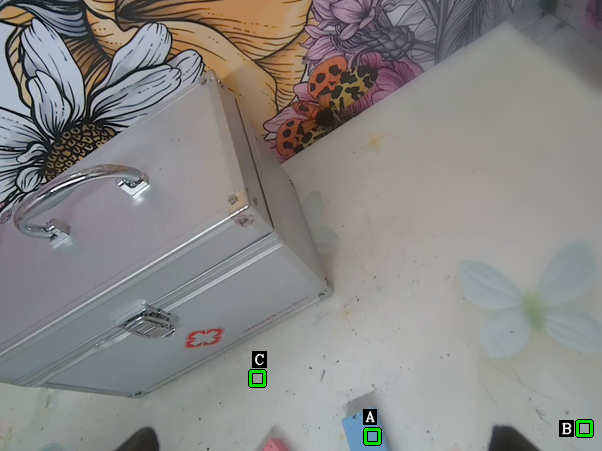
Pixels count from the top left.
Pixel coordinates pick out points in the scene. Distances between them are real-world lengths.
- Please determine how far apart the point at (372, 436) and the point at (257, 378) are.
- 5.1 inches
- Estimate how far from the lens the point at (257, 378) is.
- 13.3 inches
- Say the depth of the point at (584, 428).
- 8.5 inches
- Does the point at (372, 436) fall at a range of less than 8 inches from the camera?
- no
